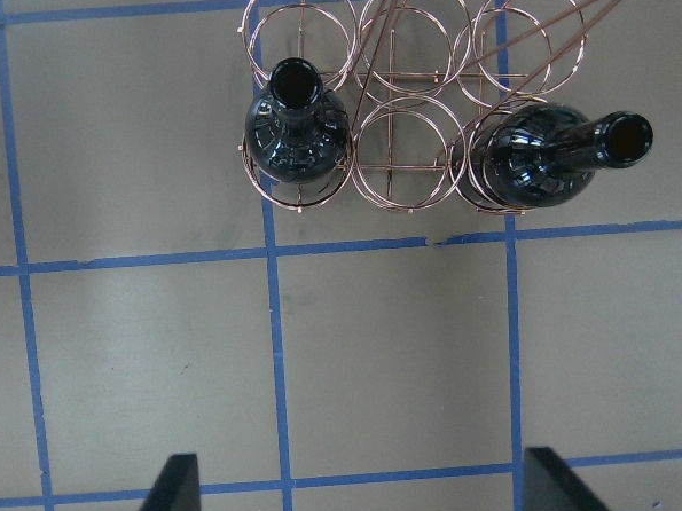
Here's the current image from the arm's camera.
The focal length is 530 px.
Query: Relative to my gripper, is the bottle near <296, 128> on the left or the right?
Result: left
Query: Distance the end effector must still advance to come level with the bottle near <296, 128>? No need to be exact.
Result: 159 mm
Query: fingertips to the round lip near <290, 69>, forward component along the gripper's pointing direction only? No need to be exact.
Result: 116 mm
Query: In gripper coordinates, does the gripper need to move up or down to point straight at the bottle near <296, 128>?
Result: up
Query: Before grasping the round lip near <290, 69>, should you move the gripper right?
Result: no
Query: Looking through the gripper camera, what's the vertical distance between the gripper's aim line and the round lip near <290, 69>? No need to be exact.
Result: up by 147 mm
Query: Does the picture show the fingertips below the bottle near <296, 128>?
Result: yes
